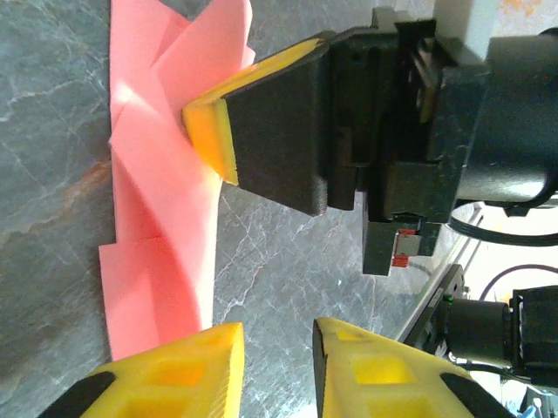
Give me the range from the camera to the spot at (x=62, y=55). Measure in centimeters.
11.5 centimeters
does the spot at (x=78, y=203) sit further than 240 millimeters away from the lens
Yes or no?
no
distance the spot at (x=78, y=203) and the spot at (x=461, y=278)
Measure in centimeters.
46.6 centimeters
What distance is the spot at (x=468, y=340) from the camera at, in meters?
0.335 meters
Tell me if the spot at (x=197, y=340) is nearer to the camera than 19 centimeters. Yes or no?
yes
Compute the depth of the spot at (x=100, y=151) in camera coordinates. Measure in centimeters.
12.2 centimeters
